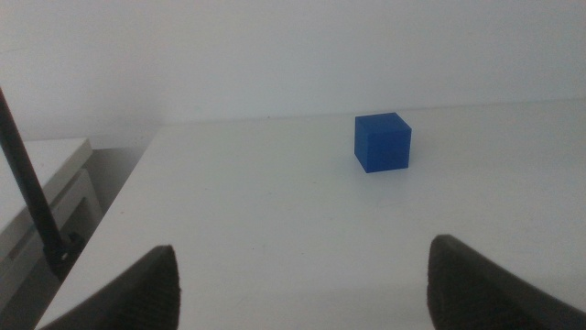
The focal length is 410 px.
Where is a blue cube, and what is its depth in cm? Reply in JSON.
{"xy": [382, 141], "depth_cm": 46.5}
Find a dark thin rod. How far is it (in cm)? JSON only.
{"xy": [32, 196], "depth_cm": 45.0}
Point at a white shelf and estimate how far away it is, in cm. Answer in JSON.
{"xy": [55, 174], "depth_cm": 53.5}
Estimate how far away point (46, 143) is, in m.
0.616
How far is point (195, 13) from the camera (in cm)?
55.0
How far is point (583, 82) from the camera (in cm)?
60.8
